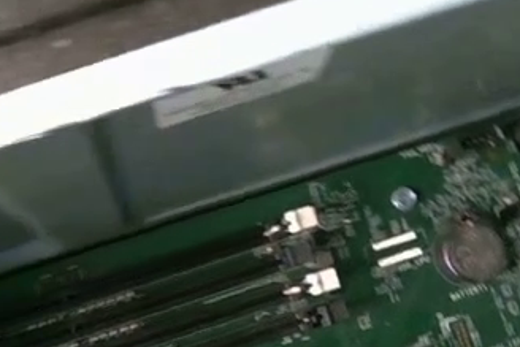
How far is the round silver coin battery from me, looking through this camera?
1: 143 mm 2: 420 mm 3: 293 mm 4: 205 mm
4
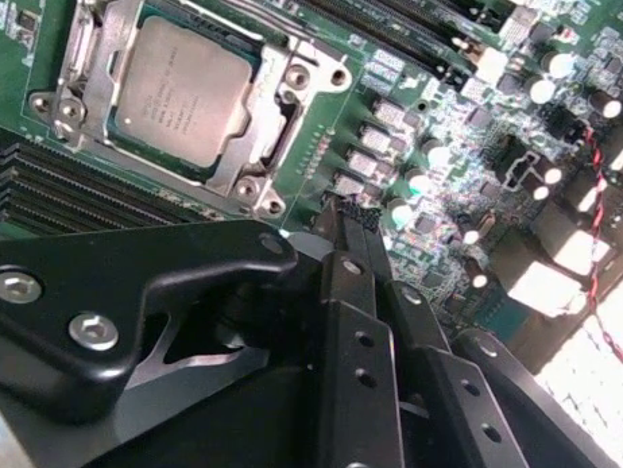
How far is the silvery-grey square cpu from me, looking through this camera?
1: 184 mm 2: 803 mm 3: 1675 mm 4: 385 mm
1
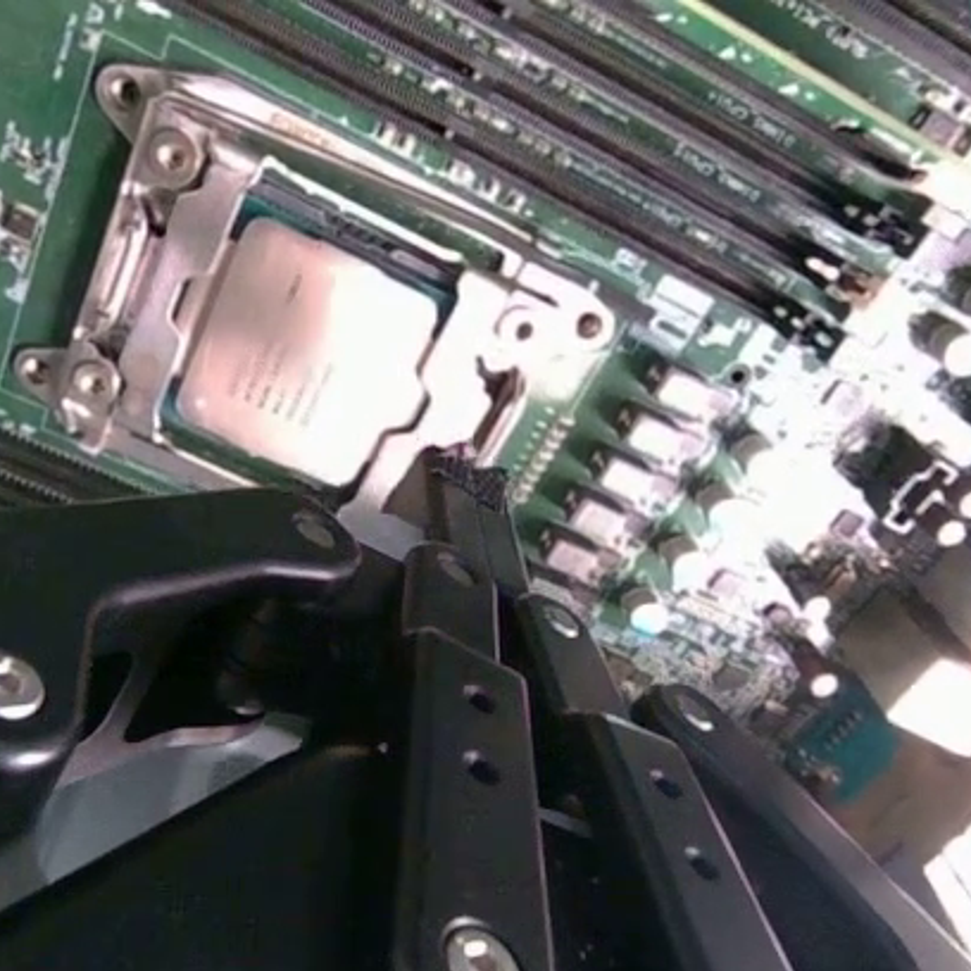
How far is the socket from me, looking through this camera?
1: 171 mm 2: 762 mm 3: 361 mm
1
